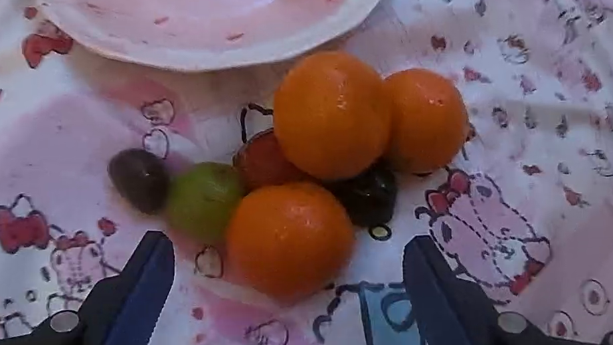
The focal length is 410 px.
<question>What camera-frame translation would place the mandarin near <430, 117> exactly where the tangerine near <330, 106> is (left/right, up/down, forward/back)? Measure in meters.</question>
<answer>0.040 m to the left; 0.003 m up; 0.020 m back.</answer>
<question>is the tangerine down or up from the plate near <212, 3> in the photo? one word answer</question>
<answer>Down.</answer>
<question>When the plate near <212, 3> is moved to the mandarin, does it go right or left in the photo?</question>
<answer>Right.</answer>
<question>Is the tangerine too big across to fit between gripper fingers set to 0.06 m?</question>
<answer>No.</answer>
<question>When the plate near <212, 3> is moved over to the tangerine, does it end up farther from the camera or closer to it?</question>
<answer>Closer.</answer>
